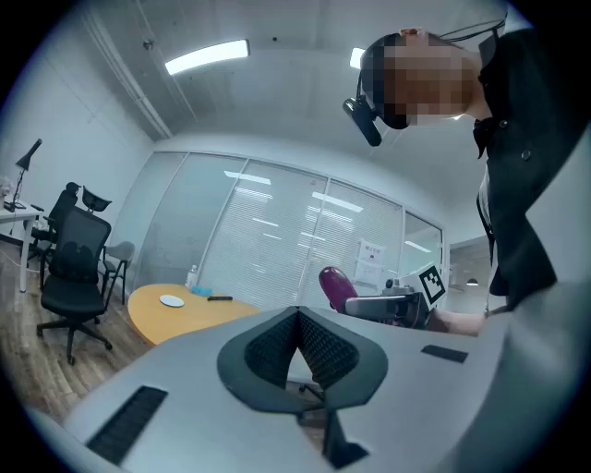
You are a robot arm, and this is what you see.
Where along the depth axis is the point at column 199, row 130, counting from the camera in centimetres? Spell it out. one hundred eighty-four centimetres
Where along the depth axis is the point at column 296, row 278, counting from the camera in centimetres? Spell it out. one hundred thirty-seven centimetres
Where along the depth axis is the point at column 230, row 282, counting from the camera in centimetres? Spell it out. one hundred thirty-three centimetres
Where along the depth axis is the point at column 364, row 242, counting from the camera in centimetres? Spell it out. one hundred forty-eight centimetres
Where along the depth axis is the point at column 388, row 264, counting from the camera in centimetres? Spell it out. one hundred forty-three centimetres
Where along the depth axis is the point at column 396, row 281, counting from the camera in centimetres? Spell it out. twenty-three centimetres
